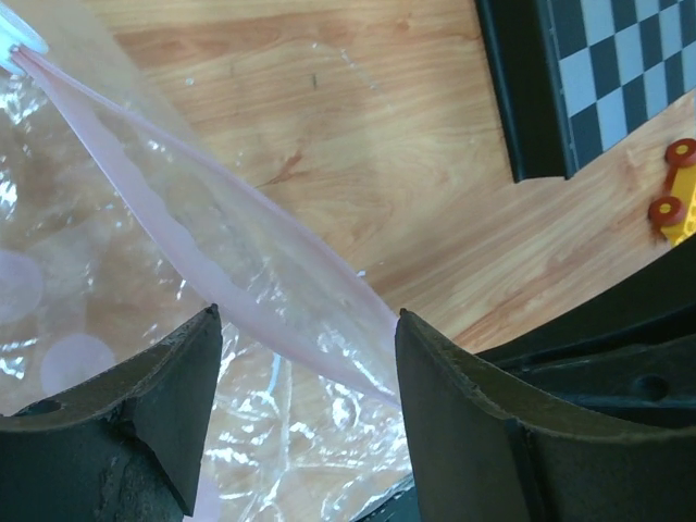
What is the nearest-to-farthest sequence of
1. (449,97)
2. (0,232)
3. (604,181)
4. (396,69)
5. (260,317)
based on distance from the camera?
(0,232) → (260,317) → (396,69) → (449,97) → (604,181)

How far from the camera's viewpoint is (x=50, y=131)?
0.539 feet

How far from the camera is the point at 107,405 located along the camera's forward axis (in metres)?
0.072

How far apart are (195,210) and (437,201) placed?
0.501 feet

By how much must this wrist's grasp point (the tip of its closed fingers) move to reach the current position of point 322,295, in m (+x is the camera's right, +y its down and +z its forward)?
(-0.001, -0.001, 0.092)

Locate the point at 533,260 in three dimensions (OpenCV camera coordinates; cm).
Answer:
(13.8, 0.0, 36.1)

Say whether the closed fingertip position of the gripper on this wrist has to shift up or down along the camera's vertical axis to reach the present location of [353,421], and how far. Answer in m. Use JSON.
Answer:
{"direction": "down", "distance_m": 0.072}

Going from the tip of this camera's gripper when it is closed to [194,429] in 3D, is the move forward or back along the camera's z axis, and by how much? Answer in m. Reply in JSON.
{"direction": "back", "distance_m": 0.040}

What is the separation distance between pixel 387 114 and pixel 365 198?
49 mm

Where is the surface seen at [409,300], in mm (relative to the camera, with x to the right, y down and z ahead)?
(36, 24, 285)

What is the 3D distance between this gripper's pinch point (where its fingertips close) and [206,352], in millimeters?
38

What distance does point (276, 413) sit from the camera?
235 mm

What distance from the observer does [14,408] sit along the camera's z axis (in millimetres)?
164

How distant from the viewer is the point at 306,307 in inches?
9.33

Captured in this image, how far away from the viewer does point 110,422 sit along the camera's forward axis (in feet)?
0.211

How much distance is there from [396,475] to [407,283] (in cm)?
12.0

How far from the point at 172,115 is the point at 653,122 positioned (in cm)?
46.0

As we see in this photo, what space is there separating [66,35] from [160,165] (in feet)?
0.185

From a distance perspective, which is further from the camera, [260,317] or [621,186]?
[621,186]

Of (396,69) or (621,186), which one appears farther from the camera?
(621,186)

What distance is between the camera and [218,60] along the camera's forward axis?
0.201 m

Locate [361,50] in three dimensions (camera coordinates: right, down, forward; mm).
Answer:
(7, -111, 248)

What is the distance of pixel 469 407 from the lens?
8.3 cm

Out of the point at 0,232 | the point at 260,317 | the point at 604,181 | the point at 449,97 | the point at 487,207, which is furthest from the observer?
the point at 604,181

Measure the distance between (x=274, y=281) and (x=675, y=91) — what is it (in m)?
0.374

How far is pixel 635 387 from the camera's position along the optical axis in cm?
15.1

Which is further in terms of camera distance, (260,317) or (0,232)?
(260,317)
